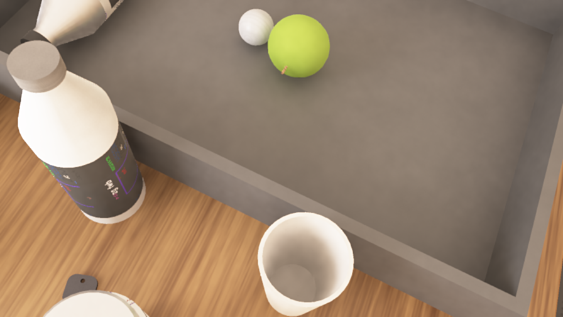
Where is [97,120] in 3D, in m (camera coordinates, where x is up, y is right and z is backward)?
(0.026, -0.127, -0.332)

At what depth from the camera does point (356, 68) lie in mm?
557

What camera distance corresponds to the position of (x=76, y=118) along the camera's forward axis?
320mm

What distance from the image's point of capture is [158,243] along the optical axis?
0.45 m

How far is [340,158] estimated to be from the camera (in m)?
0.50

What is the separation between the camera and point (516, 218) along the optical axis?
0.45m

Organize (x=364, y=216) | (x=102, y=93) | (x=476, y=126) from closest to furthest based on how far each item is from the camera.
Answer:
(x=102, y=93) < (x=364, y=216) < (x=476, y=126)

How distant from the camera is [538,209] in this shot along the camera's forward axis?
0.41m

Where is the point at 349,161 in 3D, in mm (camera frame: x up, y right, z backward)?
(-4, 71, -500)

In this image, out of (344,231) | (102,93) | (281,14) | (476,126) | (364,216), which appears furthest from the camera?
(281,14)

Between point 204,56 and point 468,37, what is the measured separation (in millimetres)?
321

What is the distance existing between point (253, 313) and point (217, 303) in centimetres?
3.3

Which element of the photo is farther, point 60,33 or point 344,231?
point 60,33

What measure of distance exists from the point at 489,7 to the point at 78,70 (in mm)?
504

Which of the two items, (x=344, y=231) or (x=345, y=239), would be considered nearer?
(x=345, y=239)

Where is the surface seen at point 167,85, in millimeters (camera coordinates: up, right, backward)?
(80, -124, -526)

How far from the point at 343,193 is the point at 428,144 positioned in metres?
0.11

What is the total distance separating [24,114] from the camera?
31.8 cm

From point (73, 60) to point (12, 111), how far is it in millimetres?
83

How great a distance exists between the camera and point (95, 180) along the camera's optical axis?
1.225 ft

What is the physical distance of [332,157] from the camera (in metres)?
0.50

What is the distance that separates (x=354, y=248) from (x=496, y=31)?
0.36m
